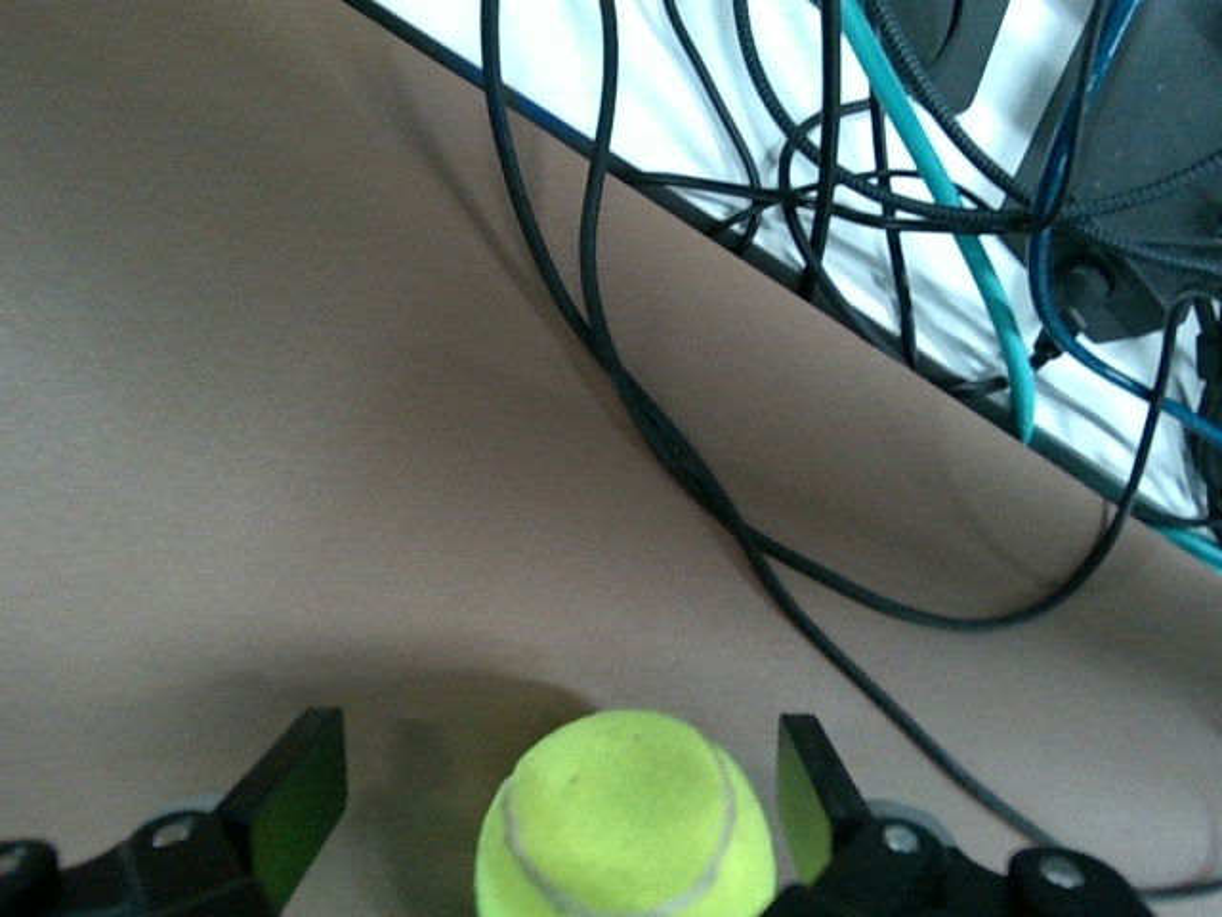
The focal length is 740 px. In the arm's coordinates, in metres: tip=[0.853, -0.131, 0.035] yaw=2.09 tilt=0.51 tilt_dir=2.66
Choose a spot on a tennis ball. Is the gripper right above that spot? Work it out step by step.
Tennis ball: pixel (625, 816)
Going straight down, the gripper lands at: (567, 730)
Offset right in the image ≈ 0.001 m
Offset up in the image ≈ -0.012 m
Image right, in the arm's axes = (cos(yaw), sin(yaw)) = (cos(2.09), sin(2.09)) = (-0.496, 0.868)
Image up, in the arm's axes = (-sin(yaw), cos(yaw)) = (-0.868, -0.496)
Move = offset right * image right + offset up * image up = 0.001 * (-0.496, 0.868) + (-0.012) * (-0.868, -0.496) = (0.010, 0.007) m
New position = tip + move = (0.853, -0.131) + (0.010, 0.007) = (0.863, -0.124) m
Length of the move = sqrt(0.010^2 + 0.007^2) = 0.012 m
Lined up (within 0.02 m)? 0.012 < 0.02, so yes
